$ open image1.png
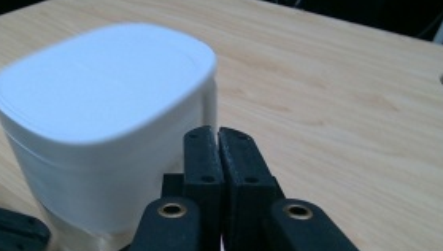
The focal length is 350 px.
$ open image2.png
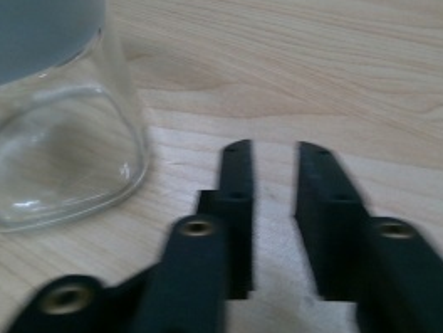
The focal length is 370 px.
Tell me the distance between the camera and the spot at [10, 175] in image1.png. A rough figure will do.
9 in
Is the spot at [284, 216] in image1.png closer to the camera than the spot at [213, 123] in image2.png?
yes
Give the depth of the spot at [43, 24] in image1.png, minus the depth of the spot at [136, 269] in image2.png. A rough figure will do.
12 in
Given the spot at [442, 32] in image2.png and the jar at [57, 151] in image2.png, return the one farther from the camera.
the spot at [442, 32] in image2.png
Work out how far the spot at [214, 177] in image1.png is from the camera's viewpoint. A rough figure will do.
3 in
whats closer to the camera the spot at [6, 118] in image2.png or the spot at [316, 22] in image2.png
the spot at [6, 118] in image2.png
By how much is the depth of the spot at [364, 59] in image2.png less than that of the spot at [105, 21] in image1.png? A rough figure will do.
11 in
